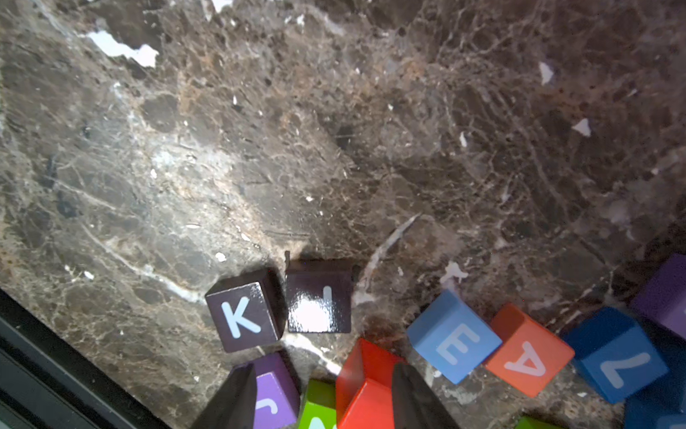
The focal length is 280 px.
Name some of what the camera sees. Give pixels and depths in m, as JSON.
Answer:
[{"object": "red block", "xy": [365, 398], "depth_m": 0.125}]

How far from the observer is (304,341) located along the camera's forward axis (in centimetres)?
15.1

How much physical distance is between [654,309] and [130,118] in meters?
0.258

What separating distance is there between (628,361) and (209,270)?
0.680 ft

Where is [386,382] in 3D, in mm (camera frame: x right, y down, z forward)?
(19, 71, 128)

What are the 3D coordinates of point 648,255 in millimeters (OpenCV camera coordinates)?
(150, 19, 152)

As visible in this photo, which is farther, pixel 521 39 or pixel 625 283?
pixel 625 283

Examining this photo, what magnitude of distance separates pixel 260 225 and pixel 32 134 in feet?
0.380

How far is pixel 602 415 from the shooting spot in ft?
0.551

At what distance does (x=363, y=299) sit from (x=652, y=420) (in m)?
0.154

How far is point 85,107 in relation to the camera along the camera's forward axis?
12.3cm

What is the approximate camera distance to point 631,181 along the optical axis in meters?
0.145

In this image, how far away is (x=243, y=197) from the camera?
0.135 meters

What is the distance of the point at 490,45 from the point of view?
13.0cm

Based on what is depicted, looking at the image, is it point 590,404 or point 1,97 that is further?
point 590,404

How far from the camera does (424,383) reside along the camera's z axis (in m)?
0.083

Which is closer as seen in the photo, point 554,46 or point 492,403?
point 554,46

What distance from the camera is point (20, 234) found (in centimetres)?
13.1
